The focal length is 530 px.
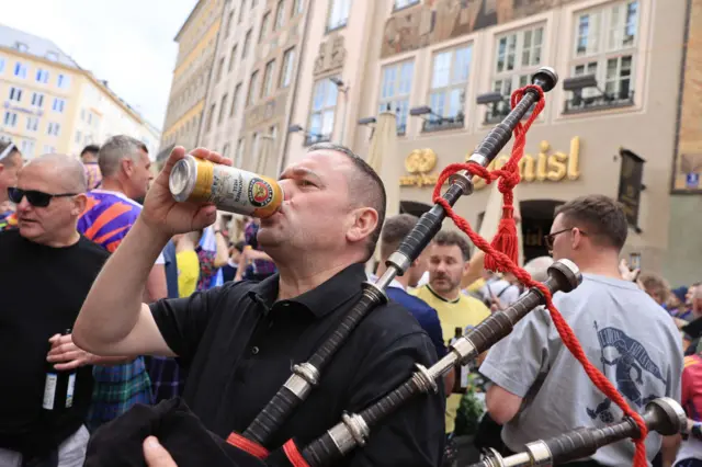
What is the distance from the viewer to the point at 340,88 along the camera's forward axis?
1480 centimetres

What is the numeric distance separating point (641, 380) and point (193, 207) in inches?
71.2

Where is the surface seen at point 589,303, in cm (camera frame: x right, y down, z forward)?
(98, 29, 216)

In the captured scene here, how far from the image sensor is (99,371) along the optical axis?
2.40m

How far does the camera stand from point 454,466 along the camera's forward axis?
3871mm

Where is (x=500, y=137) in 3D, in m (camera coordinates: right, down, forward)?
(0.40, -0.26, 1.42)

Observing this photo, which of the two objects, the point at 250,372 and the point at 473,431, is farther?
the point at 473,431

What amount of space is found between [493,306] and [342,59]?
11572 mm

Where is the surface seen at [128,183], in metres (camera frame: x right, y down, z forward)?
(-1.34, -0.30, 3.20)

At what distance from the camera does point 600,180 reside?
9297 mm

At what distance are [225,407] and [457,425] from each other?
135 inches

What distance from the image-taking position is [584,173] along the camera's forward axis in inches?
377

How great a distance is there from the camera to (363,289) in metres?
1.30

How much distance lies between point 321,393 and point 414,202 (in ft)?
37.3

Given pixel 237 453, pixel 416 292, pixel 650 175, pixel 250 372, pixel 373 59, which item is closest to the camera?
pixel 237 453

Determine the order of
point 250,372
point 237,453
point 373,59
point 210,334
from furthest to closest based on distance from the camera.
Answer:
1. point 373,59
2. point 210,334
3. point 250,372
4. point 237,453

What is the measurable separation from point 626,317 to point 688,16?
881 cm

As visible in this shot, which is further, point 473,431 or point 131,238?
point 473,431

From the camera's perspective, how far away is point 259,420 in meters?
1.07

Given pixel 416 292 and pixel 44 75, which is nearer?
pixel 416 292

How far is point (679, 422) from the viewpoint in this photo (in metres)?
1.13

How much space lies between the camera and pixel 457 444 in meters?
4.14

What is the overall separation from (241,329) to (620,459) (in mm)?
1572
